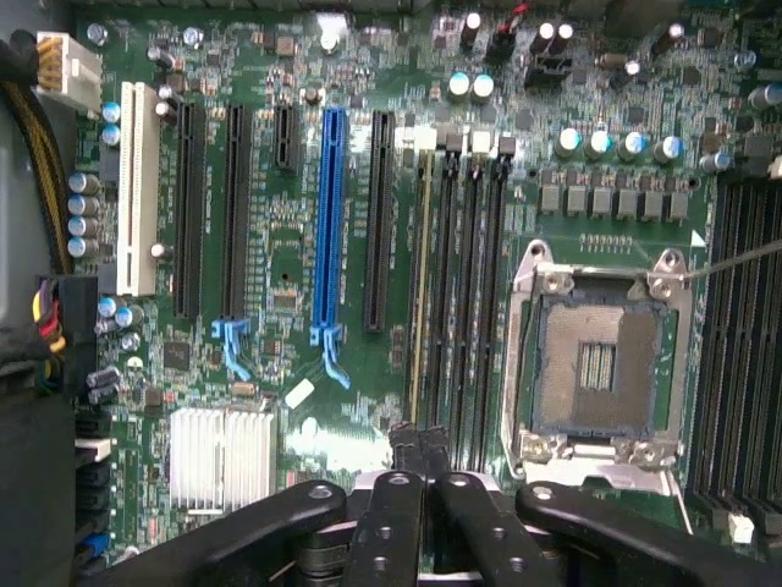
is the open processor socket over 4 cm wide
Yes
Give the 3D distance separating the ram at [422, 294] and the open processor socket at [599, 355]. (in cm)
8
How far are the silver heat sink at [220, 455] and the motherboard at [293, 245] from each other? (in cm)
10
